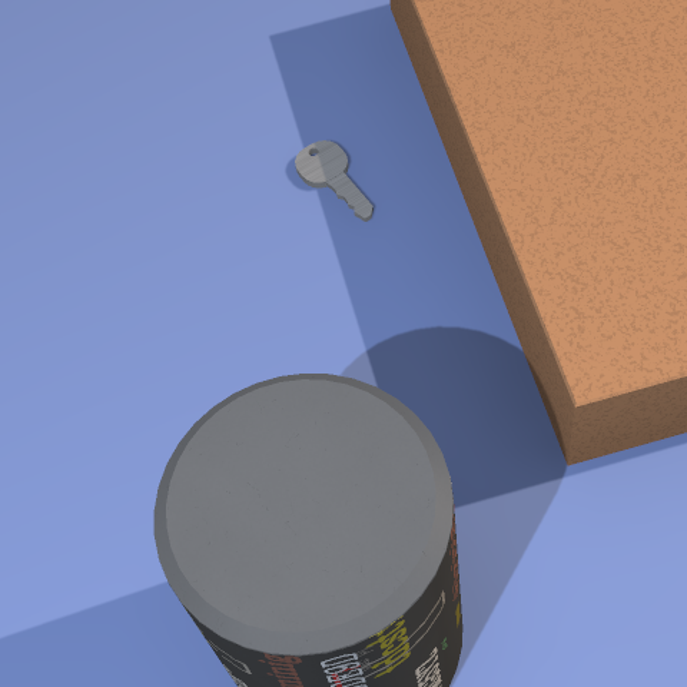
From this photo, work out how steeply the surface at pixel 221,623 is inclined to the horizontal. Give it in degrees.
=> 46
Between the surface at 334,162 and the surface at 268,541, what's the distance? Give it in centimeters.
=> 22.6
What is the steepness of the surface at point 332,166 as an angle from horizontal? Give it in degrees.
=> 1
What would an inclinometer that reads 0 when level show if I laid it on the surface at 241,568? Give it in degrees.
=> 0
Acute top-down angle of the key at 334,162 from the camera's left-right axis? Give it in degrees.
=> 57
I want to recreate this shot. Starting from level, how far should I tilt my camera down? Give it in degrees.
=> 59
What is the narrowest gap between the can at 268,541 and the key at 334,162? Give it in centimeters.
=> 12.4
